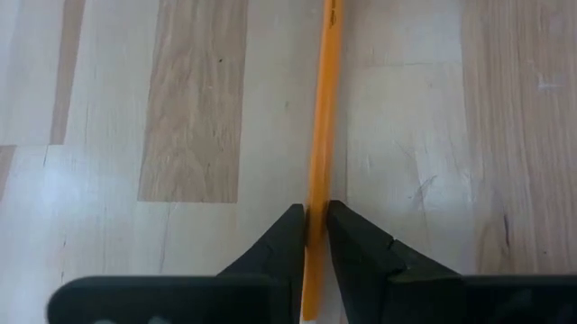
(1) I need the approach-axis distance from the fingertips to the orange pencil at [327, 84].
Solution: 0.7 cm
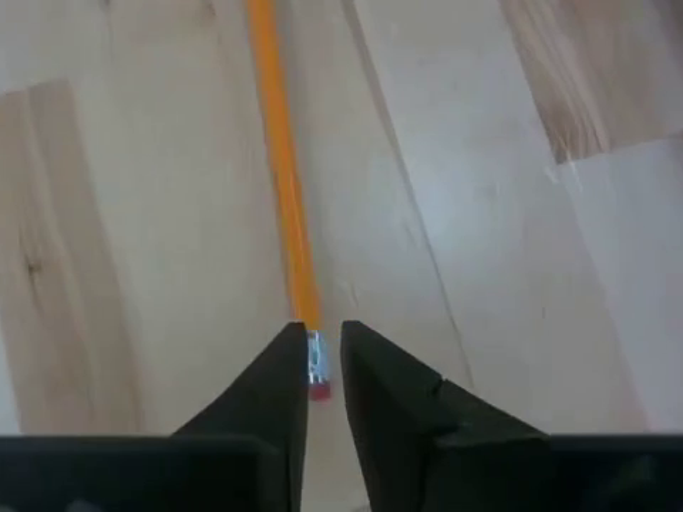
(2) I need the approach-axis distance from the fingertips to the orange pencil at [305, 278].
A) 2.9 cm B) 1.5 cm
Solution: A
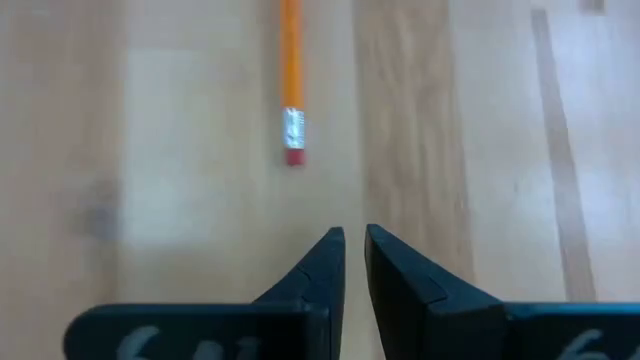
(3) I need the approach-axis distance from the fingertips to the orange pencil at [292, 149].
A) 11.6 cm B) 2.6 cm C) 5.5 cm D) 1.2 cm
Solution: B
